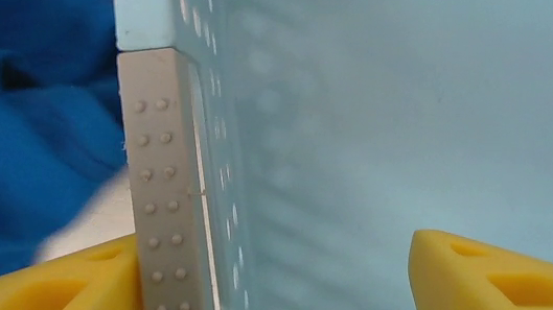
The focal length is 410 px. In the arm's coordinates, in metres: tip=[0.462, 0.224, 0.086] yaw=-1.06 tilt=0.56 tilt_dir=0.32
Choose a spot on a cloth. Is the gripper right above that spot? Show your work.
Cloth: pixel (50, 70)
Going straight down, the gripper lands at: (265, 204)
Error right in the picture ≈ -0.078 m
Error up in the picture ≈ 0.051 m
Picture right, in the arm's axes = (cos(yaw), sin(yaw)) = (cos(-1.06), sin(-1.06)) = (0.489, -0.872)
Picture up, in the arm's axes = (-sin(yaw), cos(yaw)) = (0.872, 0.489)
Move = error right × picture right + error up × picture up = -0.078 × (0.489, -0.872) + 0.051 × (0.872, 0.489) = (0.006, 0.093) m
Goal = tip + move = (0.462, 0.224) + (0.006, 0.093) = (0.468, 0.317) m
Distance to move = √(0.006² + 0.093²) = 0.093 m
Lined up (within 0.02 m)? 0.093 ≥ 0.02, so no
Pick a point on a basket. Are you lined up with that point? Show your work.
Basket: pixel (390, 18)
Going straight down, the gripper lands at: (265, 204)
Error right in the picture ≈ 0.050 m
Error up in the picture ≈ 0.074 m
Picture right, in the arm's axes = (cos(yaw), sin(yaw)) = (cos(-1.06), sin(-1.06)) = (0.489, -0.872)
Picture up, in the arm's axes = (-sin(yaw), cos(yaw)) = (0.872, 0.489)
Move = error right × picture right + error up × picture up = 0.050 × (0.489, -0.872) + 0.074 × (0.872, 0.489) = (0.089, -0.007) m
Goal = tip + move = (0.462, 0.224) + (0.089, -0.007) = (0.551, 0.217) m
Distance to move = √(0.089² + (-0.007)²) = 0.089 m
Lined up (within 0.02 m)? 0.089 ≥ 0.02, so no
